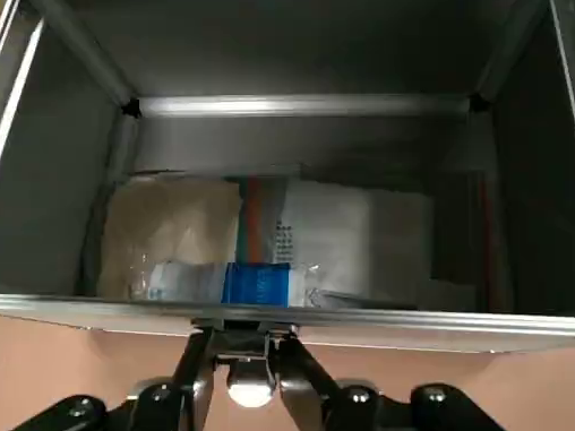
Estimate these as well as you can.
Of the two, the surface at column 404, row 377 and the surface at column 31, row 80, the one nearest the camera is the surface at column 31, row 80.
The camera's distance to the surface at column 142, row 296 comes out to 24.4 cm.
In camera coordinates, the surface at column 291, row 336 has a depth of 14.6 cm.
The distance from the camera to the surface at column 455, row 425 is 9.4 cm.
